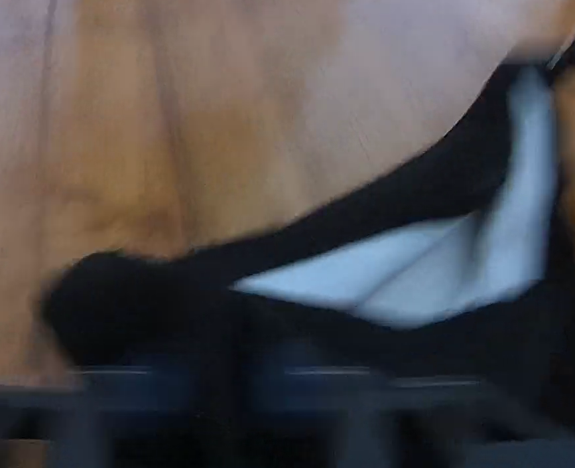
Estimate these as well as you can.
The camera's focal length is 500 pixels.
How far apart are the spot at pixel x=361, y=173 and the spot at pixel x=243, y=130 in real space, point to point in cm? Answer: 6.7 cm.
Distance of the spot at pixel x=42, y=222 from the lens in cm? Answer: 19.1 cm.
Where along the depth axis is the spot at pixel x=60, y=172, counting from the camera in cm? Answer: 20.6 cm.
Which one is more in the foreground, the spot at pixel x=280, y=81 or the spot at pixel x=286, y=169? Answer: The spot at pixel x=286, y=169.
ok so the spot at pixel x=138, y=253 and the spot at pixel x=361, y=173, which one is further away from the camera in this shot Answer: The spot at pixel x=361, y=173.
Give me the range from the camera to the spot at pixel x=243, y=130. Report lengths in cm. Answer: 25.4 cm.
